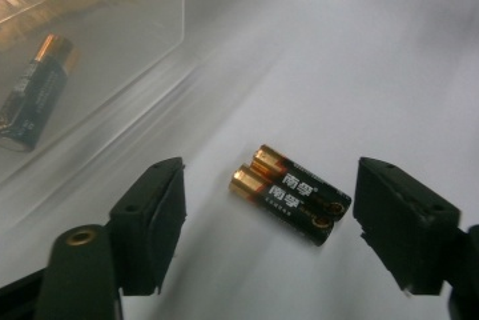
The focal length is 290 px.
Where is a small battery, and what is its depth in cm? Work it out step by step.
Position in the image: (266, 194)
Edge pixels: (234, 173), (329, 234)
Apparent span = √((329 − 234)² + (234 − 173)²) = 113 px
Actual span ≈ 5.1 cm
Distance = focal length × actual span / apparent span = 290 × 5.1 / 113 = 13.1 cm
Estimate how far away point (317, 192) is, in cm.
13.3
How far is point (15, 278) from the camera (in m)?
0.11
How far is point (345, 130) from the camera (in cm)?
17.1
